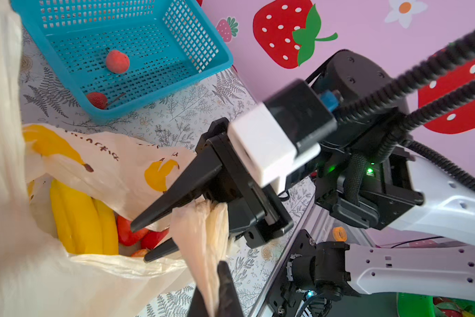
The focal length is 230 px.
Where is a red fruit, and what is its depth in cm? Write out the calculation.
Pixel: (286, 22)
Edges: (271, 2), (311, 56)
Size in the image = √((311 − 271)² + (56 − 2)²) = 67 px
Physical size ≈ 16.8 cm
Depth = focal length × physical size ÷ size in the image = 230 × 16.8 ÷ 67 = 57.7 cm
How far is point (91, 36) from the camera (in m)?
0.493
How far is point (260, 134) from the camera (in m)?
0.110
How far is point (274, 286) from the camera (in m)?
0.486
